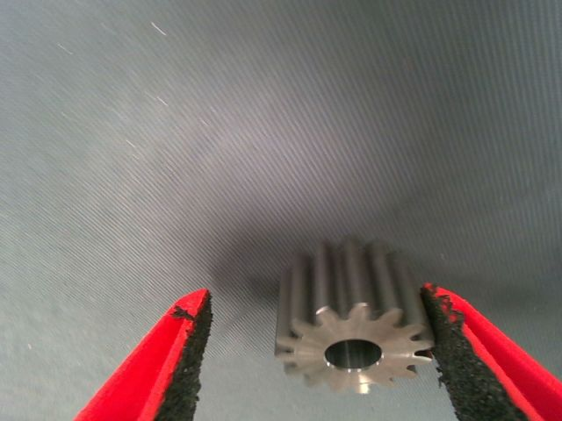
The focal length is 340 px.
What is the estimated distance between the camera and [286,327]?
0.08 m

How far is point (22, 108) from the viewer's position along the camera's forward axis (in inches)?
2.91

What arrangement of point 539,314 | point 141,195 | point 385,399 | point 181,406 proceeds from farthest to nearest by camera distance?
point 385,399
point 539,314
point 141,195
point 181,406

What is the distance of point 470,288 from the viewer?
0.11 meters

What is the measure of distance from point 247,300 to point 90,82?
2.99 inches

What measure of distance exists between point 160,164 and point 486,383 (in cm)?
8.5

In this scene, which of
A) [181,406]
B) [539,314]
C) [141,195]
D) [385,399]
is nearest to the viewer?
[181,406]

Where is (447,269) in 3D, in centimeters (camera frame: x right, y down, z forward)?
(5.0, 2.0, 10.4)

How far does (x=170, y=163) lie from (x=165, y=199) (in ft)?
0.04

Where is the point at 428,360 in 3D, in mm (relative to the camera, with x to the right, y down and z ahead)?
(35, 39, 83)

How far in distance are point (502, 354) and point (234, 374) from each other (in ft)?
0.34

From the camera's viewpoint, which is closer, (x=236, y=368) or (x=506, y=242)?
(x=506, y=242)

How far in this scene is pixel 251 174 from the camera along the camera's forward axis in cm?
8.5

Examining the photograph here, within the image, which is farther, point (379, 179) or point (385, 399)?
point (385, 399)

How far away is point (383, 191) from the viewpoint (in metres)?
0.09

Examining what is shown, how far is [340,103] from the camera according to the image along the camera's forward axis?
0.246 ft

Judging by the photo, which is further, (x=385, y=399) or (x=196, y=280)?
(x=385, y=399)

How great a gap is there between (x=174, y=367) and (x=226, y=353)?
67 millimetres

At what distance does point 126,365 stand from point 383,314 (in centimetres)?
5.4

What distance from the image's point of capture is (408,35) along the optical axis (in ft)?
0.22

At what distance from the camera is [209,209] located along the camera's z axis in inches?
3.58

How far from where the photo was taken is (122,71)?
71mm

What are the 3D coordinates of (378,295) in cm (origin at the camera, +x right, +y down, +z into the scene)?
(2.2, 2.1, 8.0)
